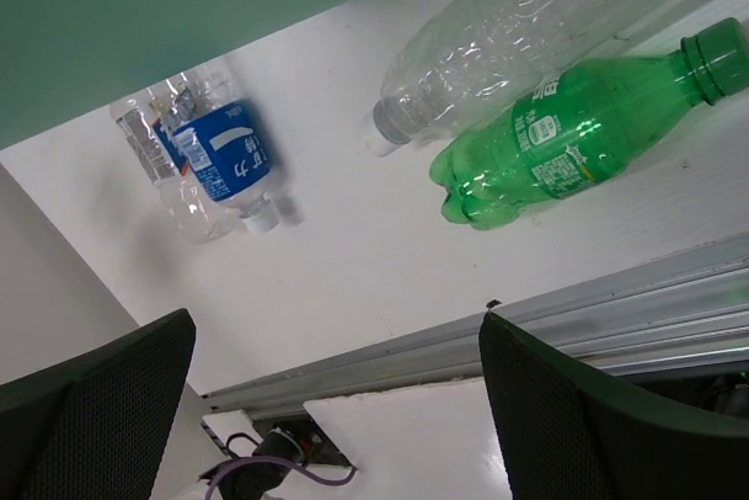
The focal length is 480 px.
Turned upside down by a half turn, would the image show the green bottle at pixel column 572, row 134 in its right half?
no

Would a small move of the gripper to the camera's right take it farther from the green bottle at pixel column 572, row 134?
no

In a left-to-right scan of the image, is the mint-green bin at pixel column 64, row 36 met before or after the midpoint?
before

Turned upside down by a half turn, would the image show the mint-green bin at pixel column 64, row 36 in its right half?
yes

